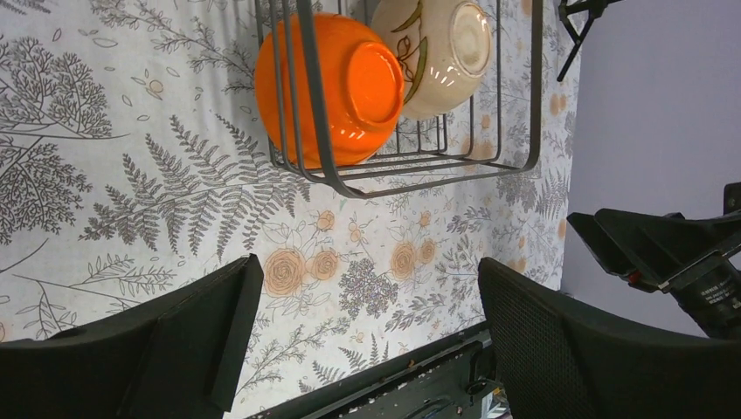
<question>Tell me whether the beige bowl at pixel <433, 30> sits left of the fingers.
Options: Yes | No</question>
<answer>No</answer>
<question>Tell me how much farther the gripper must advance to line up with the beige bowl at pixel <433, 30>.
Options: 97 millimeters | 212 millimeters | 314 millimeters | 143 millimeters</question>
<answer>212 millimeters</answer>
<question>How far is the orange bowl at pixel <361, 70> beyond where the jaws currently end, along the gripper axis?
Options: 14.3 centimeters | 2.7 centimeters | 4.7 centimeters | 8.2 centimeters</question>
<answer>14.3 centimeters</answer>
